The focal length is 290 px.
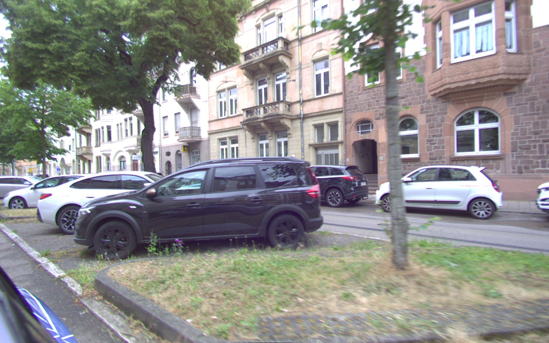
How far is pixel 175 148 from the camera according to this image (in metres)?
26.9

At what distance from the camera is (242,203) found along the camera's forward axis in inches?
191

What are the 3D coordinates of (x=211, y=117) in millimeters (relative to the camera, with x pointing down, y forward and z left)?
(-4182, 23191, 4799)

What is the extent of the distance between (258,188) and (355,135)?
37.2ft

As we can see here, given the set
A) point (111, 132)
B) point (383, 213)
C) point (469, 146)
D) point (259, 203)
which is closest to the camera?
point (259, 203)

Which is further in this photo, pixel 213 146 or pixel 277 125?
pixel 213 146

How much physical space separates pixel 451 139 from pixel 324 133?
7166 mm

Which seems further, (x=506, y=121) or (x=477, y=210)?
(x=506, y=121)

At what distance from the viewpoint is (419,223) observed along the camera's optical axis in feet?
23.9

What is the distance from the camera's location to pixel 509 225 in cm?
689

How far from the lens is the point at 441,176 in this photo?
8.73 meters

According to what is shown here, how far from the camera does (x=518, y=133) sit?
10.7 meters

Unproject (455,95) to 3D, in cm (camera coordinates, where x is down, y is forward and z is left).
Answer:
(-305, 1202, -782)

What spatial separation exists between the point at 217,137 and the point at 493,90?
17276mm

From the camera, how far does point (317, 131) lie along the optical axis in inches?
678

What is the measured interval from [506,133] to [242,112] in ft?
52.6

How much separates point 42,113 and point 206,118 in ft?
36.1

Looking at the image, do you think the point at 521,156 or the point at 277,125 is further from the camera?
the point at 277,125

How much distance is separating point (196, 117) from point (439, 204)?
20.4 m

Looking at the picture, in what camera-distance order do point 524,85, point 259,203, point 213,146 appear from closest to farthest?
1. point 259,203
2. point 524,85
3. point 213,146

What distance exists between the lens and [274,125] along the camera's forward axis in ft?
61.0

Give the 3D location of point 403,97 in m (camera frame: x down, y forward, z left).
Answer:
(-0.80, 3.20, -1.49)

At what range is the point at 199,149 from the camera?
78.8 ft
